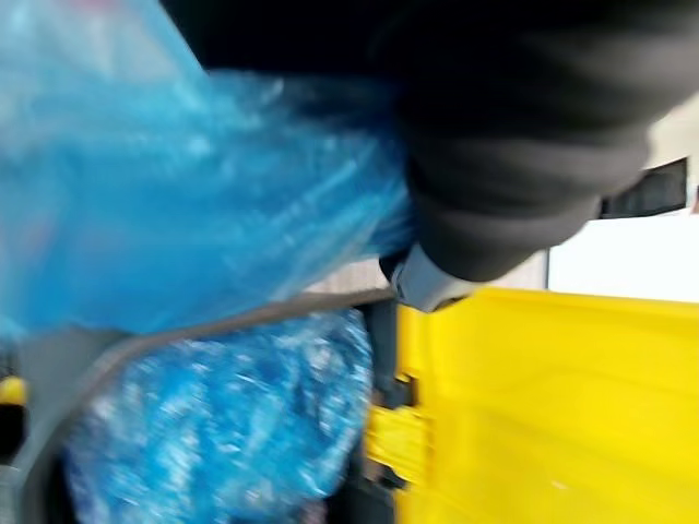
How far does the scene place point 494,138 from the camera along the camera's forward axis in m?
0.06

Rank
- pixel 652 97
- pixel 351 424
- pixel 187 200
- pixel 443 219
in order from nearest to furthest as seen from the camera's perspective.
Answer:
pixel 652 97 < pixel 443 219 < pixel 187 200 < pixel 351 424

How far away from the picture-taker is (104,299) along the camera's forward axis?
0.10 m

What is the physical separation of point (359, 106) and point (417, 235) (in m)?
0.03

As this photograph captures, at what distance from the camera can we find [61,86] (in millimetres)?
78

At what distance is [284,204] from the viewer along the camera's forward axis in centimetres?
8.5

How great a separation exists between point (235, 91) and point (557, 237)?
0.262 ft

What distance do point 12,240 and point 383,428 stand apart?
0.34 metres

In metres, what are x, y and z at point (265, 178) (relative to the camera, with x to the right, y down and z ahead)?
(-0.024, -0.023, 0.083)

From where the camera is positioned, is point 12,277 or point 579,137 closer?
point 579,137

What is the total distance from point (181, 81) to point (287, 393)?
10.84 inches

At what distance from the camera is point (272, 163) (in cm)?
8.1

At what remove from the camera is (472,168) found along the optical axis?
61 mm

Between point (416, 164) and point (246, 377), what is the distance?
10.56 inches

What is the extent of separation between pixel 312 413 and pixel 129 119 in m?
0.29

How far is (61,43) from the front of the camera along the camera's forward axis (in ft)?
0.25

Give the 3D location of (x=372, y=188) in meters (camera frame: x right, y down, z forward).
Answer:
(0.003, -0.021, 0.081)

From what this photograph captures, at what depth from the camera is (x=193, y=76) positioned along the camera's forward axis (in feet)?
0.26

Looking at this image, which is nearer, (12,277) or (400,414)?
(12,277)

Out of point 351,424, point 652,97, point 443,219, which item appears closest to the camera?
point 652,97

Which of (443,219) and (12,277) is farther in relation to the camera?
(12,277)

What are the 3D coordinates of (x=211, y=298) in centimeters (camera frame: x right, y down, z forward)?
(-4.9, 0.9, 10.8)

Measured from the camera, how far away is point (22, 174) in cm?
8.2
